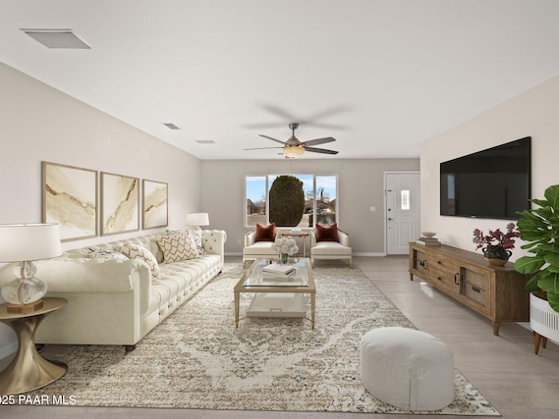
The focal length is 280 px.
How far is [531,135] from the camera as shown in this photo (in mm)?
2818

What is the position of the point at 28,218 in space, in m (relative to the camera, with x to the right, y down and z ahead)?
(-2.39, 0.08, 2.79)

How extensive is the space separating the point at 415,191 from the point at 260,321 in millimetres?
5540

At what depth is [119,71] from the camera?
264 centimetres

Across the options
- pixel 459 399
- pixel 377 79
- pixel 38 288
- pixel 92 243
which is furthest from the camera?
pixel 92 243

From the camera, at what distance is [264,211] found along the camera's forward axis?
7344 millimetres

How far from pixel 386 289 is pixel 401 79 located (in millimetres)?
2980

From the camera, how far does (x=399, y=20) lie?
6.05 feet

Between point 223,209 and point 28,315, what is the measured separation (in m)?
5.32

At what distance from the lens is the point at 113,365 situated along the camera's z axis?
7.71 feet

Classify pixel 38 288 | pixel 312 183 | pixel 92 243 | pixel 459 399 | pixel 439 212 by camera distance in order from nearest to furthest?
pixel 459 399
pixel 38 288
pixel 92 243
pixel 439 212
pixel 312 183

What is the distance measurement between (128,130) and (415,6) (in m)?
4.06

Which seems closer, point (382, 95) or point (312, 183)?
point (382, 95)

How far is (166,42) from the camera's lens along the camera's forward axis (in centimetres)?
218

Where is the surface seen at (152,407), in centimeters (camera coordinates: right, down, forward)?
(-82, 129, 186)

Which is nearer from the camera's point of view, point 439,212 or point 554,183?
point 554,183

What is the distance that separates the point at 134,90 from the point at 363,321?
11.7ft

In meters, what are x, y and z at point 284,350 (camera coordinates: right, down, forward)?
(0.05, 1.26, 2.49)

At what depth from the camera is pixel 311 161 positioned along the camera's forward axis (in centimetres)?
712

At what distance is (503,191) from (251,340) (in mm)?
3280

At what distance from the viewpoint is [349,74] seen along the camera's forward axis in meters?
2.62

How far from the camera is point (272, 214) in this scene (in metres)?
7.34

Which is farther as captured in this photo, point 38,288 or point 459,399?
point 38,288
